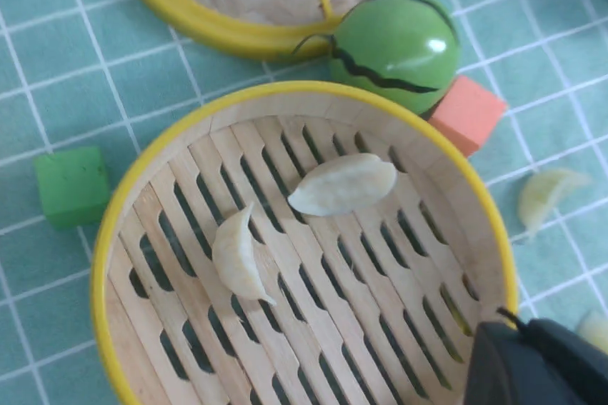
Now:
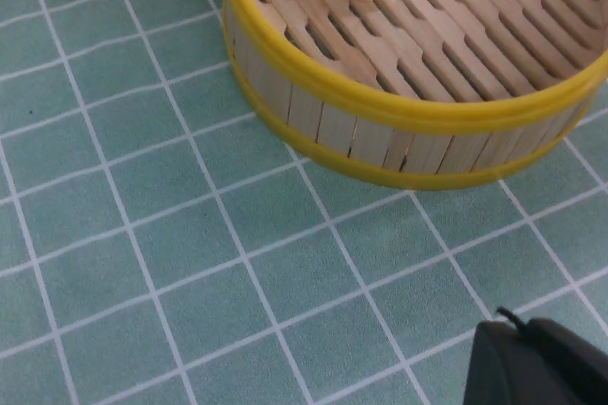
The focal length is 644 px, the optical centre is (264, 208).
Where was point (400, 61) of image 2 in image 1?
[276, 375]
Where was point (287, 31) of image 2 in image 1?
[164, 334]
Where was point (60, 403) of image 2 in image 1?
out of view
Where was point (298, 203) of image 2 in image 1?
out of view
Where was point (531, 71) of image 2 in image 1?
[401, 388]
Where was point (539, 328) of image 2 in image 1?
on the gripper
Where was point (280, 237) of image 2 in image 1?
out of view
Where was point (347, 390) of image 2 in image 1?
out of view
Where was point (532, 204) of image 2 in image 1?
out of view
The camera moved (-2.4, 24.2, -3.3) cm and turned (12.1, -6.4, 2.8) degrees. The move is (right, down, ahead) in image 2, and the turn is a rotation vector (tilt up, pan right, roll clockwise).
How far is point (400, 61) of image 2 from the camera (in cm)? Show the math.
Same point in image 1: (276, 375)
Lens distortion: small
Without the rotation = (276, 375) rotated by (-12.1, 6.4, -2.8) degrees = (365, 531)
Disparity in y = 531 − 61 = 470 px
Pixels from centre = 531 − 208 = 323 px
Depth = (focal length × move down − pixels from centre × move ahead) ÷ disparity = (644 × 24.2 − 323 × (-3.3)) ÷ 470 = (15584.8 − (-1065.9)) ÷ 470 = 16650.7 ÷ 470 = 35.4 cm
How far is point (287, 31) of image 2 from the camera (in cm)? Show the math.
Same point in image 1: (164, 334)
Lens distortion: small
Without the rotation = (164, 334) rotated by (-12.1, 6.4, -2.8) degrees = (243, 485)
Disparity in y = 485 − 31 = 454 px
Pixels from centre = 485 − 208 = 277 px
Depth = (focal length × move down − pixels from centre × move ahead) ÷ disparity = (644 × 24.2 − 277 × (-3.3)) ÷ 454 = (15584.8 − (-914.1)) ÷ 454 = 16498.9 ÷ 454 = 36.3 cm
